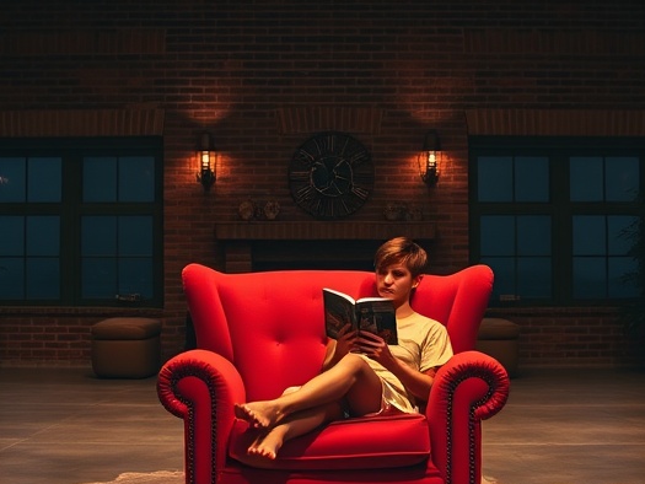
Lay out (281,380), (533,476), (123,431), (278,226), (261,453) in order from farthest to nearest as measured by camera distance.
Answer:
1. (278,226)
2. (123,431)
3. (533,476)
4. (281,380)
5. (261,453)

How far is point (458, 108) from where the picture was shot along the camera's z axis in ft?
32.5

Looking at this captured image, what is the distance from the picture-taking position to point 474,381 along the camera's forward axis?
10.6ft

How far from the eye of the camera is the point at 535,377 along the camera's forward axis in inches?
355

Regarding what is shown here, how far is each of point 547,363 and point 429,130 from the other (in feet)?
8.23

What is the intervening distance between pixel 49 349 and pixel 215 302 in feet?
21.6

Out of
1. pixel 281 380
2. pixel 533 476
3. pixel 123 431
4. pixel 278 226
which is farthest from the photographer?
pixel 278 226

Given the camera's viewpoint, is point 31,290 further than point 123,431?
Yes

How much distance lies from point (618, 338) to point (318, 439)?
7.37 m

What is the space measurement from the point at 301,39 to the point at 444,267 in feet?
8.40

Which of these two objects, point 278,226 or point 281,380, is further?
point 278,226

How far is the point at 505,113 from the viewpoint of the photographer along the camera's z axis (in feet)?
32.5

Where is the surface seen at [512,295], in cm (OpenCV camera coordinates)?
(187, 53, 1010)

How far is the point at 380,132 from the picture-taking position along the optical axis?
9854 mm

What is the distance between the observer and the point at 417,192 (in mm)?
9825

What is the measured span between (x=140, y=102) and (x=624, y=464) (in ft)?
21.1

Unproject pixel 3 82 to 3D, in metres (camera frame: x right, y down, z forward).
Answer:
(-3.07, -1.53, 9.95)

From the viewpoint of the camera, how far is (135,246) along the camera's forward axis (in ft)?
33.0

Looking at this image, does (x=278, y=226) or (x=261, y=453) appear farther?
(x=278, y=226)

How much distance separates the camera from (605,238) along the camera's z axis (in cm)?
1020

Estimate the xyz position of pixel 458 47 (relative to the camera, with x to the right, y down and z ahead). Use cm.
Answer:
(131, -186, 995)

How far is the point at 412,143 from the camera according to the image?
32.4 feet

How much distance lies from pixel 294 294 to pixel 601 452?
2144mm
